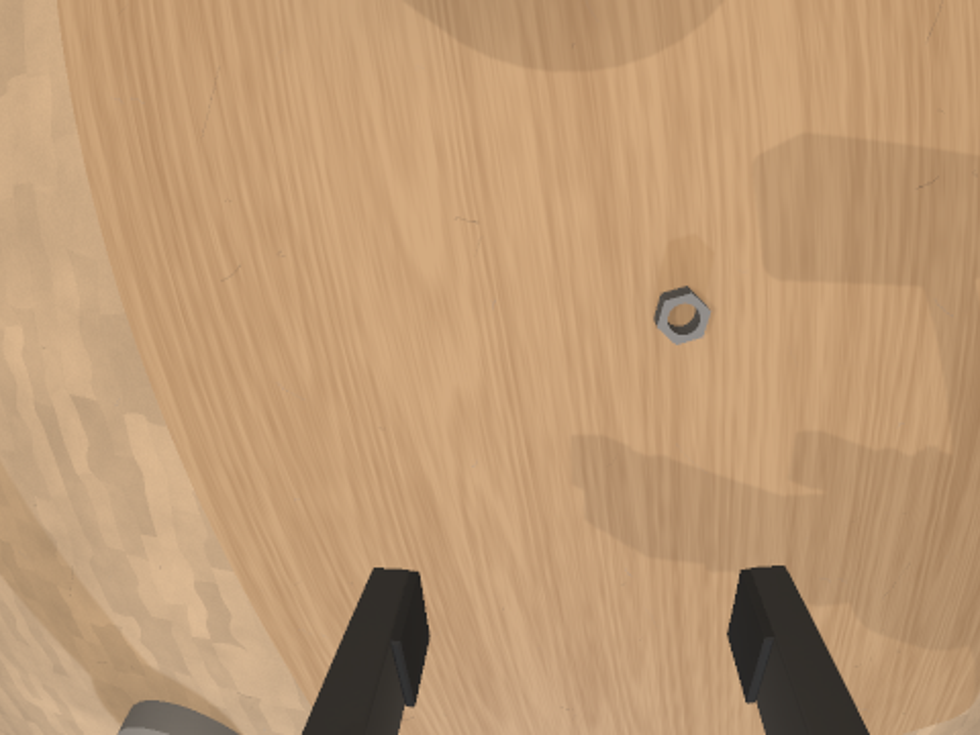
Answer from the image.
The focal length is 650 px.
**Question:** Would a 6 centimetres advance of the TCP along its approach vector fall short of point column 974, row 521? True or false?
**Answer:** true

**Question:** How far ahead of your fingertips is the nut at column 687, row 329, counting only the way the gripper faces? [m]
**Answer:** The nut at column 687, row 329: 0.077 metres.

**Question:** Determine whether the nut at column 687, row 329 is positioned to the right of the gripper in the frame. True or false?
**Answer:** true

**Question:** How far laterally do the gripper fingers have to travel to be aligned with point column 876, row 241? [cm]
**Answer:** That's 8.5 centimetres to the right.

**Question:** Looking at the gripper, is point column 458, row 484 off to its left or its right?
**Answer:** Left, I think.

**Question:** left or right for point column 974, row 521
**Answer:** Point column 974, row 521? right.

